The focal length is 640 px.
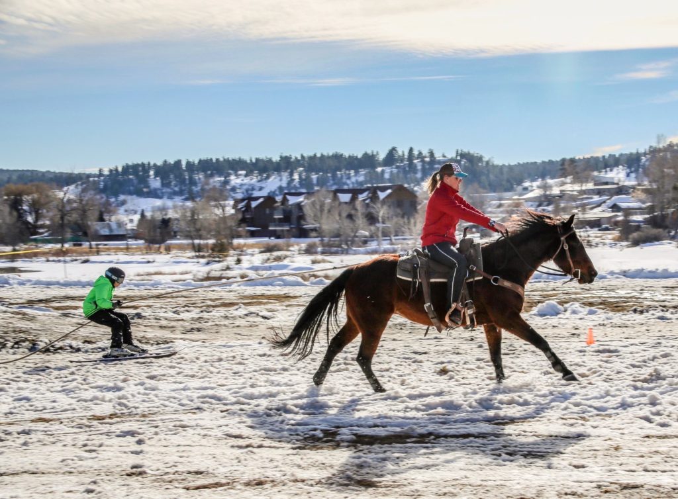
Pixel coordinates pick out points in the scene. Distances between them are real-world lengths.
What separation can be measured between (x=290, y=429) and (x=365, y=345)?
1.74 meters

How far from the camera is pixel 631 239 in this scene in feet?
163

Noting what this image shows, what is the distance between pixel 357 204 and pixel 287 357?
212ft

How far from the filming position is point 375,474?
5402mm

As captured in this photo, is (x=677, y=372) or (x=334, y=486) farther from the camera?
(x=677, y=372)

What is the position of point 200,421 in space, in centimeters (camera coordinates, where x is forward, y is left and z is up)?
(702, 151, -188)

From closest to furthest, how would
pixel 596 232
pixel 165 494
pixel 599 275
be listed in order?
pixel 165 494
pixel 599 275
pixel 596 232

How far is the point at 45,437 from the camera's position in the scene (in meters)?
6.57

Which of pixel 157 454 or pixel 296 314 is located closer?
pixel 157 454

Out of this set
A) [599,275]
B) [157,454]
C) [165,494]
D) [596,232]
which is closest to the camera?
[165,494]

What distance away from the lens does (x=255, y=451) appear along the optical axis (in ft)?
19.9

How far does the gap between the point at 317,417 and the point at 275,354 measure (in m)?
3.48

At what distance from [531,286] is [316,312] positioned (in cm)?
1338

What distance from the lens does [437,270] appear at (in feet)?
25.8

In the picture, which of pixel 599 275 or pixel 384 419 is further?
pixel 599 275

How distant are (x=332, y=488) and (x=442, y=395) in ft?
9.50

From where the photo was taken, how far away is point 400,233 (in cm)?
7475

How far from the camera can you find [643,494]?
15.7ft

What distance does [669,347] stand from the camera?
31.3ft

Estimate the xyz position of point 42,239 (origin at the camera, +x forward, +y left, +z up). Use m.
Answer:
(77.38, 35.74, 1.16)

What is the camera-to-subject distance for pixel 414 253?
7965 millimetres

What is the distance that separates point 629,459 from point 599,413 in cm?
128

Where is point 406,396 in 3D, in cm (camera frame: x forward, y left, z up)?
(775, -82, -177)
